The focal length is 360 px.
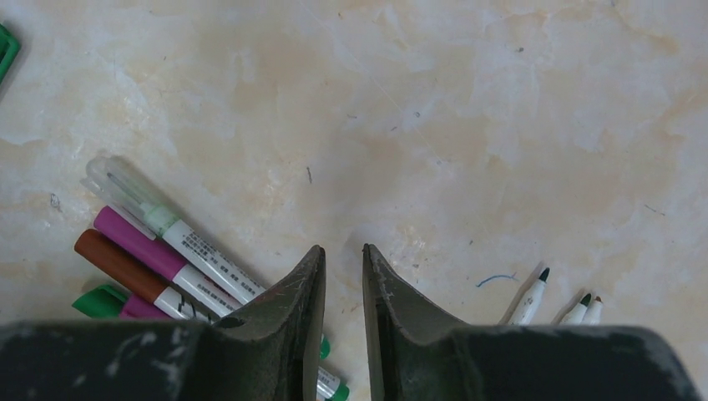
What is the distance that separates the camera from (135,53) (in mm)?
154

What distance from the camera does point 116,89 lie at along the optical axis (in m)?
0.155

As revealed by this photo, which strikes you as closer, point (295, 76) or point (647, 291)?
point (295, 76)

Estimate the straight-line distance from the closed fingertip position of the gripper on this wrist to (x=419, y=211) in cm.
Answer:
4.4

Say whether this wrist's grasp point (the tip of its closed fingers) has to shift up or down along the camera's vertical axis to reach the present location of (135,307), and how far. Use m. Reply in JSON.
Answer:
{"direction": "down", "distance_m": 0.026}

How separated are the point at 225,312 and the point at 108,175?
8.1 cm

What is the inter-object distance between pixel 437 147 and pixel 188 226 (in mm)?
120

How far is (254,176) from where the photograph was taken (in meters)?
0.164

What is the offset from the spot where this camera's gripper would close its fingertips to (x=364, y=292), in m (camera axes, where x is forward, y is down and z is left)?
(0.020, 0.021, -0.009)

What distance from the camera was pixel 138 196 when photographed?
6.41 inches

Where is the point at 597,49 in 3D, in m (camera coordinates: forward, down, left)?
(0.163, -0.070, -0.111)

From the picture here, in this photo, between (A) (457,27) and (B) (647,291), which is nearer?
(A) (457,27)

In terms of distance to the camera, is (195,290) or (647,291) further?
(647,291)

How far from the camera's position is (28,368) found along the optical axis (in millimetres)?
31

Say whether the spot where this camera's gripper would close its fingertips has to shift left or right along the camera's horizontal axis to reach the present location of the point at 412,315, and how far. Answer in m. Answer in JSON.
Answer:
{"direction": "right", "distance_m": 0.017}

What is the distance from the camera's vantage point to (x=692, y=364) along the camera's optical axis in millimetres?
191

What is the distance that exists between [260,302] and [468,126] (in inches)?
4.88

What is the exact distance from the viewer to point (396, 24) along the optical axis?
15.7 centimetres

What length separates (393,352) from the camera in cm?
6.2

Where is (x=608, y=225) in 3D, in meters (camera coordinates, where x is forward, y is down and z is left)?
(0.176, 0.011, -0.125)

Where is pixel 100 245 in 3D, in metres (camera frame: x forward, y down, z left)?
(0.157, 0.019, 0.112)

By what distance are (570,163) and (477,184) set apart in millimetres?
46

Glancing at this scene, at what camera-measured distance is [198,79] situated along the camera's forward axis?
0.157 m

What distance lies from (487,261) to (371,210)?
0.063 metres

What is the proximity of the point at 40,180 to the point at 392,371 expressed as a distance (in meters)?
0.181
